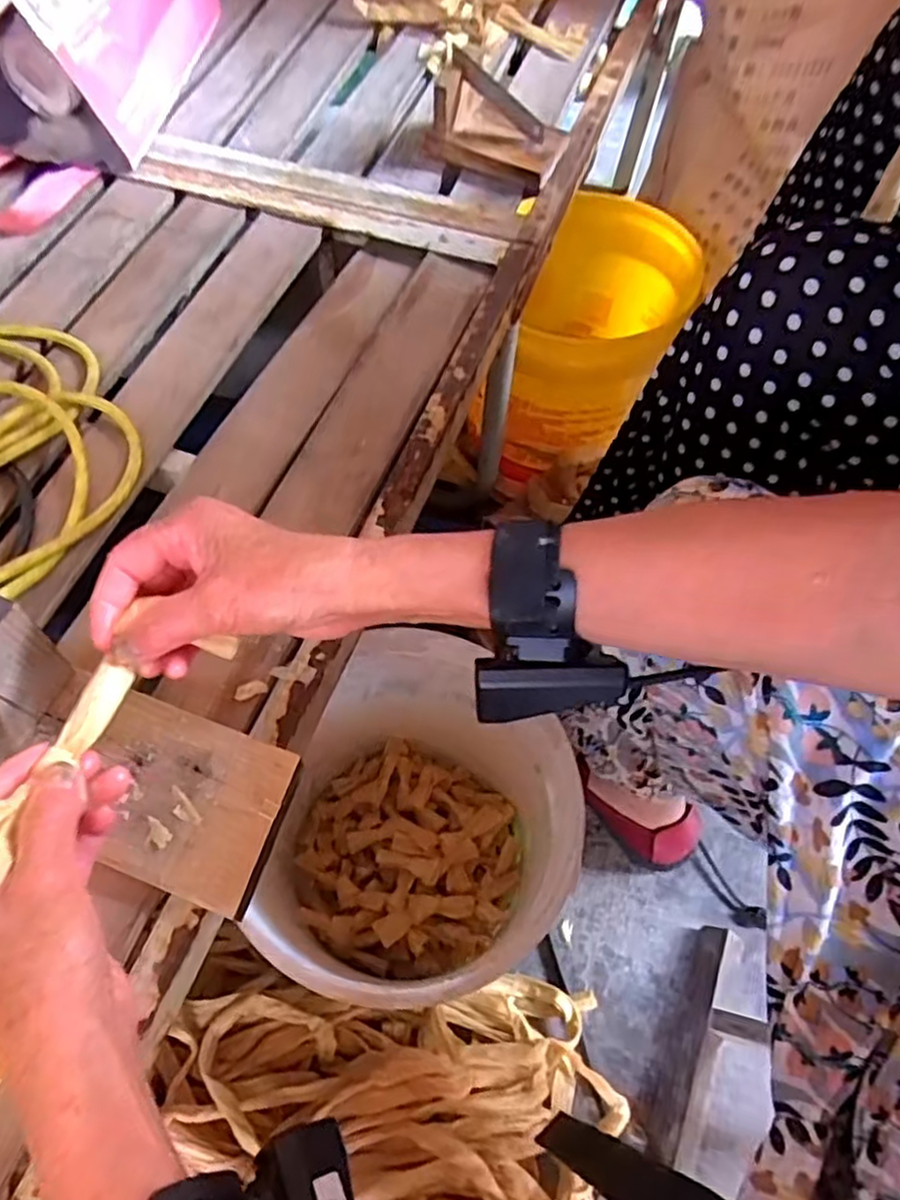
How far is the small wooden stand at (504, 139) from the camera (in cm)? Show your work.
Edges: (434, 81), (555, 165)
Real size ~ 12.3 cm
Size in pixels = sqrt((555 - 434)**2 + (165 - 81)**2) = 147 px
Focal length ~ 690 px
Depth = focal length * real size / size in pixels = 690 * 12.3 / 147 = 57.7 cm
